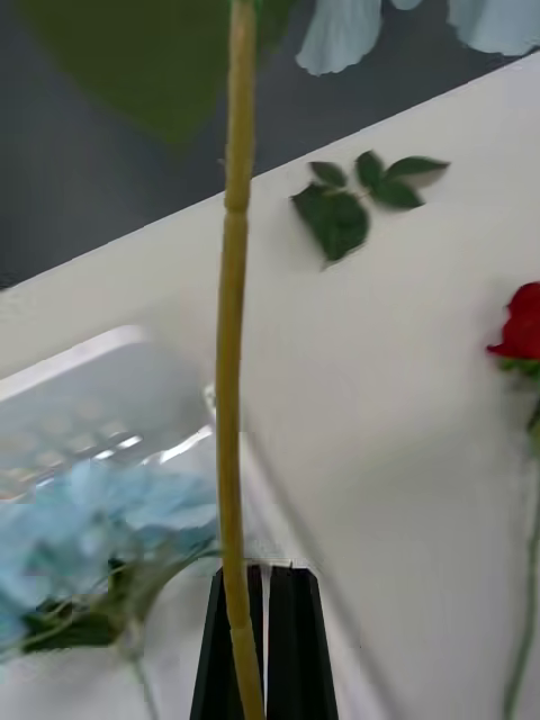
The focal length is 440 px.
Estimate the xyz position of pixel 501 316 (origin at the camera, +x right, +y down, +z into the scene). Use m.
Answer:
(0.214, -0.040, 0.402)

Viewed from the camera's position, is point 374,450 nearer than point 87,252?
Yes

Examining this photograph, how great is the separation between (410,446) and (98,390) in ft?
0.793

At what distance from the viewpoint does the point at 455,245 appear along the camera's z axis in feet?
1.429

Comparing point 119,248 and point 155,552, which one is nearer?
point 155,552

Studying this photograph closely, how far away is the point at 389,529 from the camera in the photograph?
33.3 cm

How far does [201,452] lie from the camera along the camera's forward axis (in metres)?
0.360

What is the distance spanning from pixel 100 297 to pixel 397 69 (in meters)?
0.421

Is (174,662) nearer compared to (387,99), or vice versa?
(174,662)

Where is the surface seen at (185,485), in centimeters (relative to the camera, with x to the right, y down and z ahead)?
(-5.7, 8.6, 30.2)

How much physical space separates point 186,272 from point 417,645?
1.197 feet

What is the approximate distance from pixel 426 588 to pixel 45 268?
46.4cm

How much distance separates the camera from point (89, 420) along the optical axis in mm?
313

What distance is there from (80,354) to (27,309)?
201 millimetres

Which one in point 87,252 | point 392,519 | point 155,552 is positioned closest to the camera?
point 155,552

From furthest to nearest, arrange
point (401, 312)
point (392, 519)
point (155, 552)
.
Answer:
point (401, 312), point (392, 519), point (155, 552)

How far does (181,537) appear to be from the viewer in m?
0.283

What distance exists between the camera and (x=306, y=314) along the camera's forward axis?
16.20 inches

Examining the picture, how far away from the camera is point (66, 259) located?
0.470 m

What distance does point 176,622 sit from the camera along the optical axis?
1.005 ft

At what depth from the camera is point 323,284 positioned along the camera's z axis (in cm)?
42.4

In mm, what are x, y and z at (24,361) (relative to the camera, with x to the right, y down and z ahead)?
(-224, 1, 404)

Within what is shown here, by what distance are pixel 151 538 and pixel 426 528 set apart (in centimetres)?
20.2
